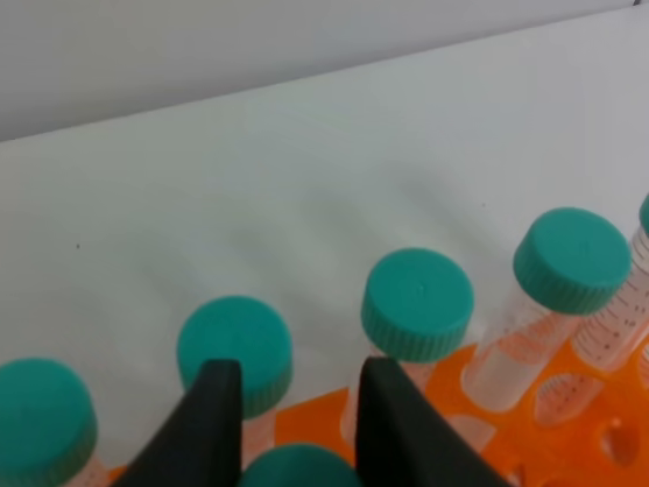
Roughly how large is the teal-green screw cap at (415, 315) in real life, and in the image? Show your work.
Real size ≈ 2.1 cm
Edge pixels: (407, 360), (428, 250)
Size in the image = sqrt((428 - 407)^2 + (360 - 250)^2) = 112 px
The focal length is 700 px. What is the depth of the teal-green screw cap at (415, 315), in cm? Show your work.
Depth = focal length * real size / size in the image = 700 * 2.1 / 112 = 13.1 cm
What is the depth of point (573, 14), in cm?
40.1
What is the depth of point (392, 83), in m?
0.350
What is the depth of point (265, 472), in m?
0.102
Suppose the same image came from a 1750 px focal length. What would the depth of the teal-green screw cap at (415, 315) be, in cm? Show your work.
Depth = focal length * real size / size in the image = 1750 * 2.1 / 112 = 32.8 cm
